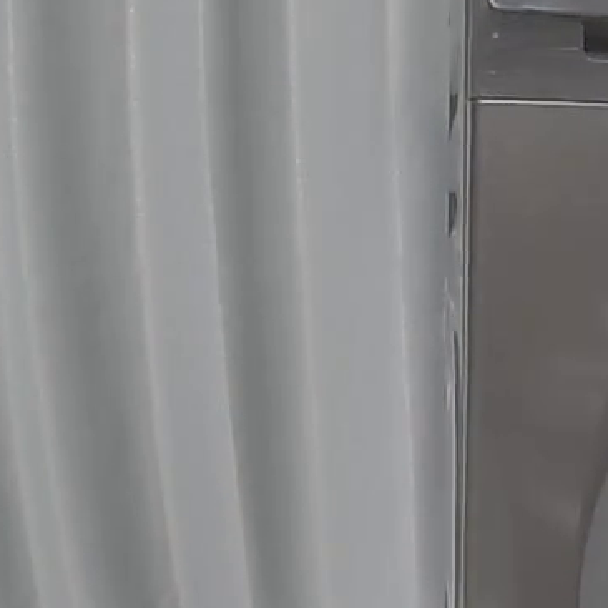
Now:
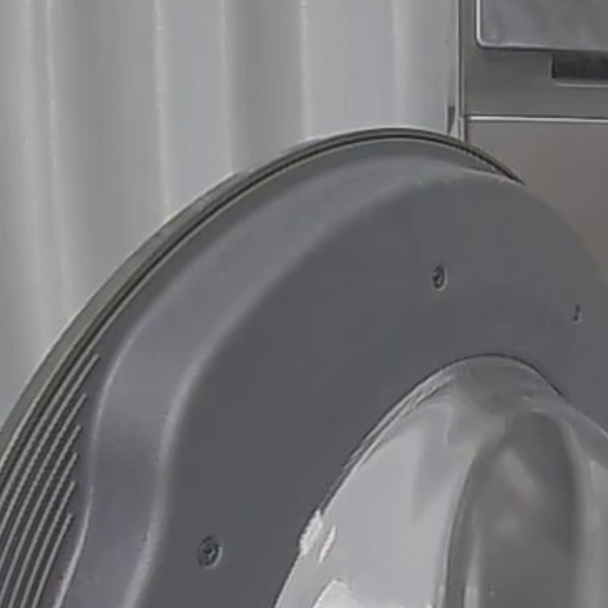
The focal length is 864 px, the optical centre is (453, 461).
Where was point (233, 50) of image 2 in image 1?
[211, 32]
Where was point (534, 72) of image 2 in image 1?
[560, 43]
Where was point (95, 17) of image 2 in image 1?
out of view
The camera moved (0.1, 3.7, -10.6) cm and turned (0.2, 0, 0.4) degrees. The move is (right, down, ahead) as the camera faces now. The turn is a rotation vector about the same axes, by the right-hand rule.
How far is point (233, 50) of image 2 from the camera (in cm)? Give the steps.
Same point in image 1: (211, 32)
Lens distortion: too large to triangulate
Estimated depth ≈ 92.7 cm
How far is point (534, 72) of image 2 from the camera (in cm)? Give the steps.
Same point in image 1: (560, 43)
Lens distortion: too large to triangulate
Estimated depth ≈ 48.7 cm
